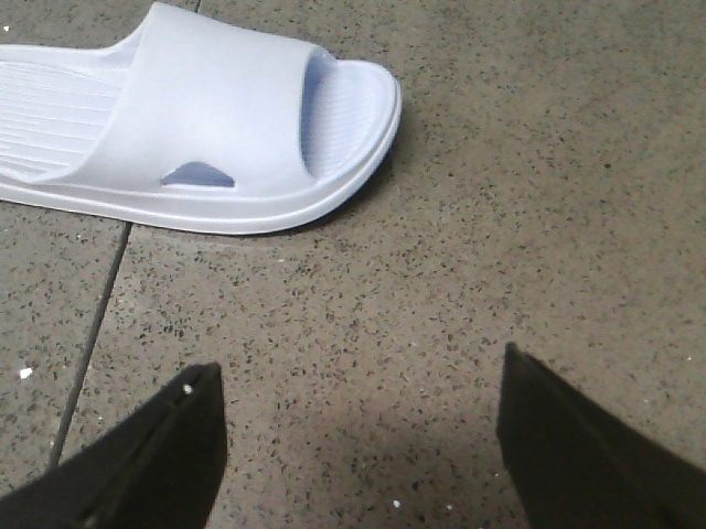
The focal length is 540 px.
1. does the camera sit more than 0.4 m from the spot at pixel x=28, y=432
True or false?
false
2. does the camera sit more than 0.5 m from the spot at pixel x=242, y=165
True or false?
false
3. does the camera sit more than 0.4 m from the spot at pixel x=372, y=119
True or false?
false
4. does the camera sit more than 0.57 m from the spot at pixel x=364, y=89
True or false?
false
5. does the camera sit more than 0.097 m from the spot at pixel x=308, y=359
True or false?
true
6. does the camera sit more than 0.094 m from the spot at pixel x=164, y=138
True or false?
true
